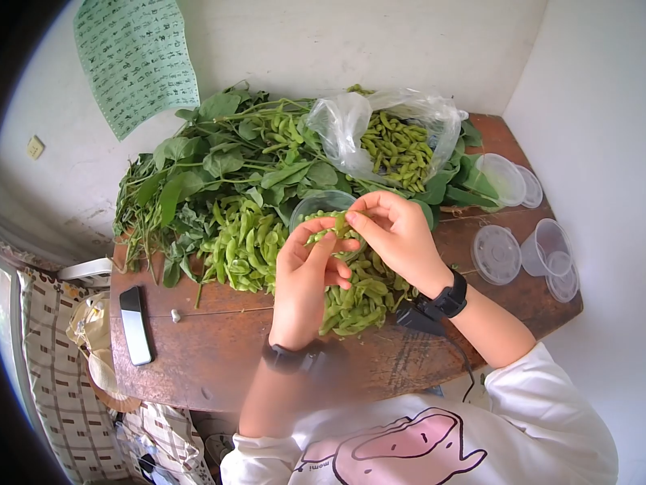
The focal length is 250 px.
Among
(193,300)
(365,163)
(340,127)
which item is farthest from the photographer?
(193,300)

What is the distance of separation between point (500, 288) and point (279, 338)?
1.305 ft

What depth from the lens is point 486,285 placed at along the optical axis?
380 millimetres

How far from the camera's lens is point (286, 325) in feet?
0.812

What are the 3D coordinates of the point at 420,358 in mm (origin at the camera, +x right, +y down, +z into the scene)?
(150, 187, 343)

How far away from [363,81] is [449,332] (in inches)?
20.17

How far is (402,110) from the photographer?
17.75 inches

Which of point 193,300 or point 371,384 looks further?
point 193,300

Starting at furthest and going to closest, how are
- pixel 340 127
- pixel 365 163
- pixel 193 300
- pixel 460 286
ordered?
pixel 193 300 > pixel 365 163 > pixel 340 127 > pixel 460 286

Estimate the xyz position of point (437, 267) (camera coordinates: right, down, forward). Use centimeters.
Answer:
(12.5, 2.8, 25.1)

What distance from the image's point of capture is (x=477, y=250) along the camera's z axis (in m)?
0.391

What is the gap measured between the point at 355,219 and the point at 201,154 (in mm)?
316

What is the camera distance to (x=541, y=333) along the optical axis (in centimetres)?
31.9

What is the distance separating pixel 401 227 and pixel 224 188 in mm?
364

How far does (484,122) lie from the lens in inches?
20.50

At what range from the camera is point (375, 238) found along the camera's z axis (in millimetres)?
261

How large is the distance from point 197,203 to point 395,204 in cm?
35.4

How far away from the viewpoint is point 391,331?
1.202 ft

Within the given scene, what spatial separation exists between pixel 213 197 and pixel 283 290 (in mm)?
307

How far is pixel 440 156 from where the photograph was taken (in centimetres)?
40.8

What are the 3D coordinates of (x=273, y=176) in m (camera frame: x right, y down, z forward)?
(-0.081, -0.104, 0.383)

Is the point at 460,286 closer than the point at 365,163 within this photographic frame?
Yes
